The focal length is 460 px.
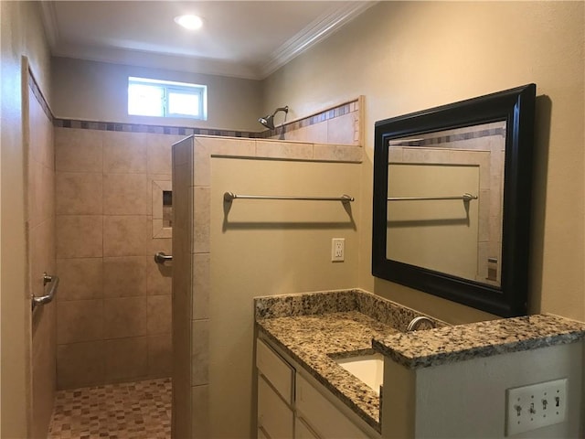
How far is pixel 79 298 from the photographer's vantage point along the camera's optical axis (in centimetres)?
340

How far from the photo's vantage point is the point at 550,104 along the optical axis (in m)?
1.42

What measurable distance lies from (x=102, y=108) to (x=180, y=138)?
23.3 inches

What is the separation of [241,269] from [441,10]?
139cm

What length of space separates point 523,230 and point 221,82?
9.40ft

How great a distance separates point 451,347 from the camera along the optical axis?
3.49 ft

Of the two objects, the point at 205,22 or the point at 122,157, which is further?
the point at 122,157

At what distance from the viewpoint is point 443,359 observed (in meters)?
1.04

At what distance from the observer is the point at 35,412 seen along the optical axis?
229 centimetres

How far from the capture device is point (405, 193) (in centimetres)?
207

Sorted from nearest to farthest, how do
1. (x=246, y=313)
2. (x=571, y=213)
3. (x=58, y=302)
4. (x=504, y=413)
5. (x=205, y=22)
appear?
(x=504, y=413) < (x=571, y=213) < (x=246, y=313) < (x=205, y=22) < (x=58, y=302)

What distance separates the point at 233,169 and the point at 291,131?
1257 millimetres

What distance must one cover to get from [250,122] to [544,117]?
8.93 ft

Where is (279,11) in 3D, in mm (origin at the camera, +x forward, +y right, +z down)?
(2574, -74, -1161)

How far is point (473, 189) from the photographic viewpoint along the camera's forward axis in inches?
66.2

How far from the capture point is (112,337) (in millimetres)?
3516

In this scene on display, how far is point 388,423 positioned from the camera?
3.61 feet

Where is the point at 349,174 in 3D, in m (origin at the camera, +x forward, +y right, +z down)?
(2.35, 0.29, -0.23)

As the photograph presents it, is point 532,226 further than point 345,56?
No

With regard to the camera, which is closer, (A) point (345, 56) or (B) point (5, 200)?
(B) point (5, 200)

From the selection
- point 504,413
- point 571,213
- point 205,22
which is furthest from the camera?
point 205,22

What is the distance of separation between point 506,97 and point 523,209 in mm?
371

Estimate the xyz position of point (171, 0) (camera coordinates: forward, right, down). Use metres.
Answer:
(2.45, -0.64, -1.16)
